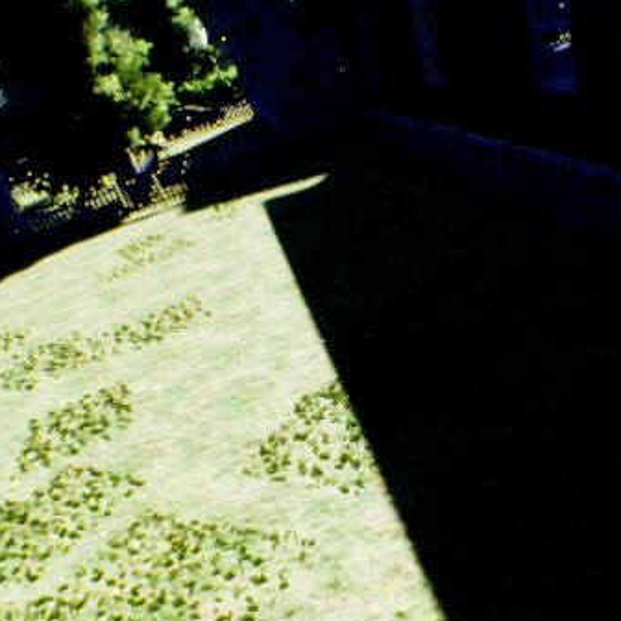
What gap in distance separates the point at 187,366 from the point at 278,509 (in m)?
4.11

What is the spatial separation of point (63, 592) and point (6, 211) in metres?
21.8

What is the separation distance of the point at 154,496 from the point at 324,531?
2.27 m

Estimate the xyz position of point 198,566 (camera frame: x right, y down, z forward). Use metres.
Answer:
(-0.97, 2.26, 5.08)

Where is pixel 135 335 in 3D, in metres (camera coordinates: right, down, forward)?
(-3.08, 0.53, 11.13)

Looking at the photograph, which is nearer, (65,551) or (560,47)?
(65,551)

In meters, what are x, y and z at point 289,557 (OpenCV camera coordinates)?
(-0.17, 2.12, 4.88)

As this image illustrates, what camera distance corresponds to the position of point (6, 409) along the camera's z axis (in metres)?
10.1

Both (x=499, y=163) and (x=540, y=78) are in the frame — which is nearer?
(x=540, y=78)

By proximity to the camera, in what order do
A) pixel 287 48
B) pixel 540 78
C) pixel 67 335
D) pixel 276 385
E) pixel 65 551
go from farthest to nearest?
pixel 287 48
pixel 67 335
pixel 540 78
pixel 276 385
pixel 65 551

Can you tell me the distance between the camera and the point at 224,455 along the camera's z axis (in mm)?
6642

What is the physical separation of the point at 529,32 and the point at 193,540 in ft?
26.0

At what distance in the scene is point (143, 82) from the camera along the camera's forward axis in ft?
77.8

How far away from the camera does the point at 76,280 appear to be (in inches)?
656

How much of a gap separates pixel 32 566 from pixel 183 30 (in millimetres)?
60308

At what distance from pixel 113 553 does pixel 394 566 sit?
9.38 ft

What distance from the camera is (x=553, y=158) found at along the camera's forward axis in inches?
343

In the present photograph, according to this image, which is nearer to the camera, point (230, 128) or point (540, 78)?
point (540, 78)

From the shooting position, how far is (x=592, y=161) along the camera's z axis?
7.91 meters

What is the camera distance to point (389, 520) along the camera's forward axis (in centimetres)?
484

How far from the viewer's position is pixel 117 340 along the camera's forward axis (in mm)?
11107

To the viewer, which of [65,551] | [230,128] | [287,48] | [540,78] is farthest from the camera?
[230,128]

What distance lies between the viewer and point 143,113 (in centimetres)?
2442
